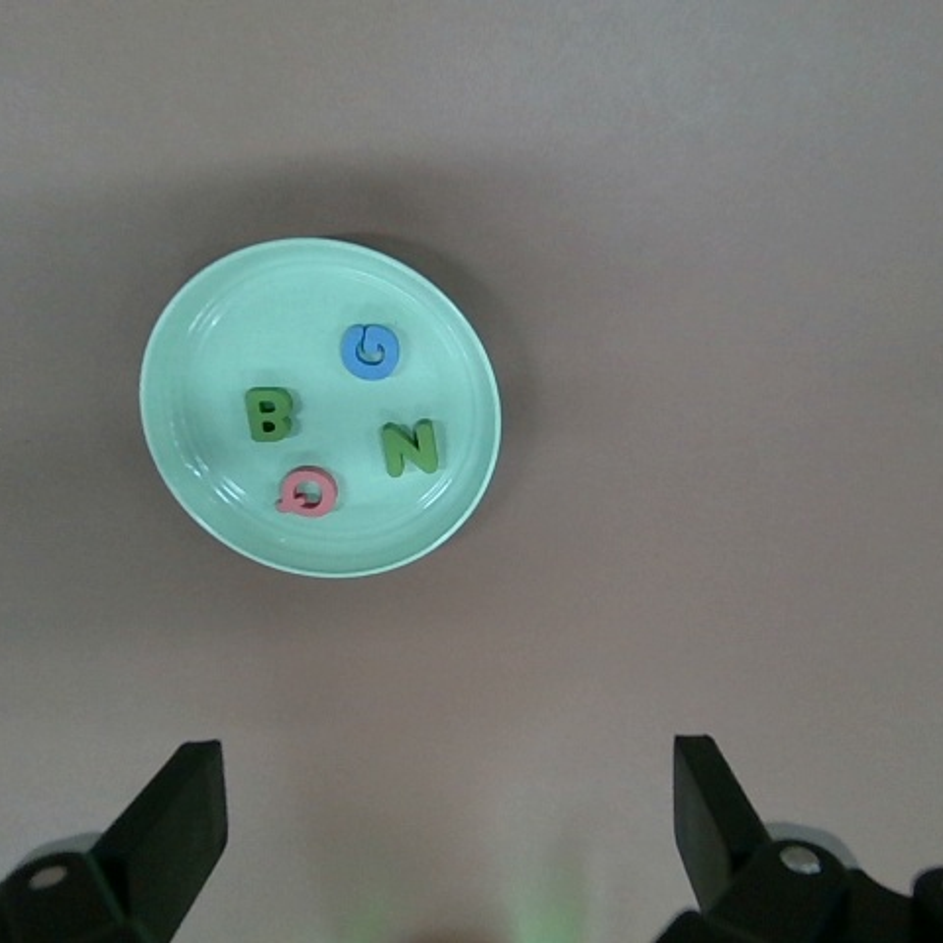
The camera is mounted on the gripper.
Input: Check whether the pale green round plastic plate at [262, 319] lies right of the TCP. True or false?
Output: False
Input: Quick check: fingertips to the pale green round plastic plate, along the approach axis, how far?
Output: The pale green round plastic plate: 0.270m.
